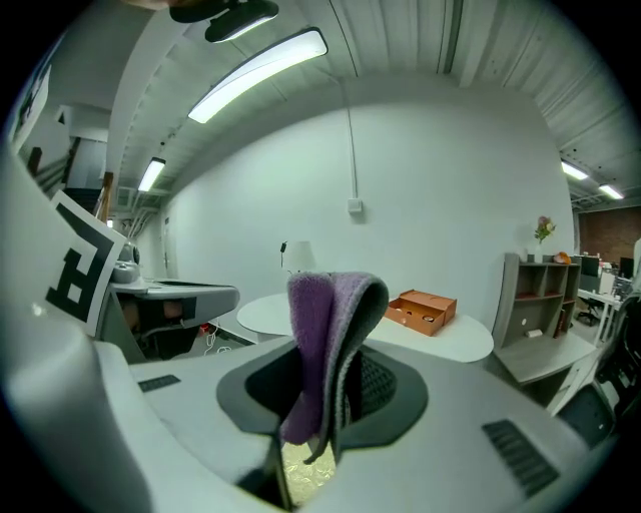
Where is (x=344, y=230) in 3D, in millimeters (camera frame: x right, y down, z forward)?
(149, -196, 1025)

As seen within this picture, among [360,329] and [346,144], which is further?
[346,144]

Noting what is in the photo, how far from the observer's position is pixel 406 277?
899 mm

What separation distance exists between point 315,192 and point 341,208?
0.776 feet

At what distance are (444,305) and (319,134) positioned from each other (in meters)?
1.41

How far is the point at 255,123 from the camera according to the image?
4.136 ft

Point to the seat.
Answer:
(306, 471)

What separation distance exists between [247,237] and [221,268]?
0.57 meters

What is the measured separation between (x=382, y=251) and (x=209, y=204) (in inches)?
79.66

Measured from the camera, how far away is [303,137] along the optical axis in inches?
42.37

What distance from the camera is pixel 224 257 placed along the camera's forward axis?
4.983ft

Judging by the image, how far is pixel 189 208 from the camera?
1.83m

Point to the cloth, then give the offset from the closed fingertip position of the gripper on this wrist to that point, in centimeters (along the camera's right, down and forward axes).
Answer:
[326, 341], offset (0.9, -0.6, -2.5)

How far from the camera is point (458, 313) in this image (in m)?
0.57

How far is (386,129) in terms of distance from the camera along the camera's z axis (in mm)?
846

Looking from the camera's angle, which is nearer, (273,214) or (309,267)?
(309,267)

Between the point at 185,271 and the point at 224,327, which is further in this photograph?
the point at 185,271

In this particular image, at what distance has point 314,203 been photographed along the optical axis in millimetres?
1087

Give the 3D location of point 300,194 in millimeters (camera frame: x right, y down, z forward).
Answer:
(-167, -503, 1122)
